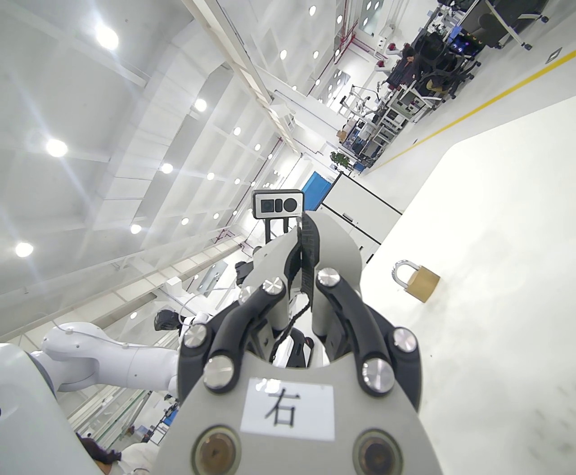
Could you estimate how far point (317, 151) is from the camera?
5.877 meters

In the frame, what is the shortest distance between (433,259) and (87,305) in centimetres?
514.6

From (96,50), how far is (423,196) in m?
3.338

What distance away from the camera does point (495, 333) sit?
0.178 m

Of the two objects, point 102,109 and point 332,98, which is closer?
point 102,109

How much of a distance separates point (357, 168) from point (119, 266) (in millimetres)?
5799

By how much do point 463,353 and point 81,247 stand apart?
446.8 centimetres

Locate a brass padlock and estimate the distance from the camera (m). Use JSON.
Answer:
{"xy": [420, 281], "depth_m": 0.294}

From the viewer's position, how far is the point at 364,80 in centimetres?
538.4

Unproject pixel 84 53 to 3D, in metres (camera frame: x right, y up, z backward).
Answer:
(-2.117, 1.790, -1.977)

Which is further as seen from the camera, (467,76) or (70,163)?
(467,76)

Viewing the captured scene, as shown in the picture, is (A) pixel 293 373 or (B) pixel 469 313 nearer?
(A) pixel 293 373

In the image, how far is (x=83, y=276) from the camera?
3.363m

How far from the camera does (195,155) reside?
163.34 inches

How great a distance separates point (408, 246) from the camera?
0.426 m

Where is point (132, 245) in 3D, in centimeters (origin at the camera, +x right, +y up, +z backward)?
(-298.0, -39.8, -401.2)

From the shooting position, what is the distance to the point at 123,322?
3937 mm

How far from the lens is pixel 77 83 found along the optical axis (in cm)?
208.9
